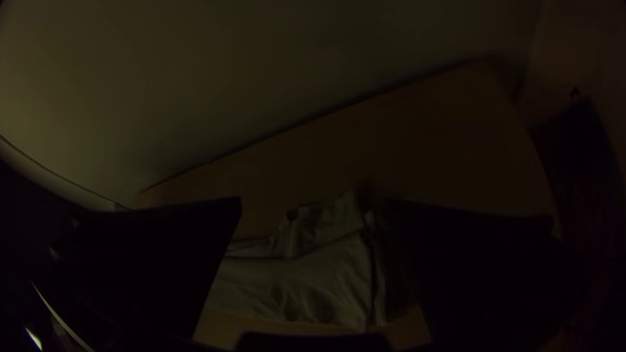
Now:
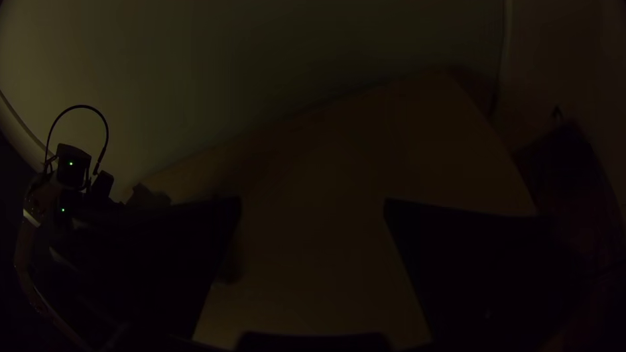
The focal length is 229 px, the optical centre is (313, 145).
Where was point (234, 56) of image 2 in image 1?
[242, 60]
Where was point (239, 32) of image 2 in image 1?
[245, 32]
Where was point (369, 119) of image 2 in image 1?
[408, 128]
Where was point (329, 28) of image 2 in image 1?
[360, 19]
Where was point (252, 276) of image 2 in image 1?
[296, 302]
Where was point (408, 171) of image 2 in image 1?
[453, 196]
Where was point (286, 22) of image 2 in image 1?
[307, 15]
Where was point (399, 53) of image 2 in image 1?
[438, 45]
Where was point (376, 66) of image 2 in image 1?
[411, 59]
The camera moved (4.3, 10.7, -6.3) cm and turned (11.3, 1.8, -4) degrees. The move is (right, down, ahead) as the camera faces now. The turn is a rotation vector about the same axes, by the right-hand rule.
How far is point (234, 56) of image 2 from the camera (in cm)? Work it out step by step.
In image 1: (242, 60)
Lens distortion: too large to triangulate
Estimated depth ~ 43.1 cm
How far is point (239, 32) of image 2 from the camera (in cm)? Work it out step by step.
In image 1: (245, 32)
Lens distortion: too large to triangulate
Estimated depth ~ 39.2 cm
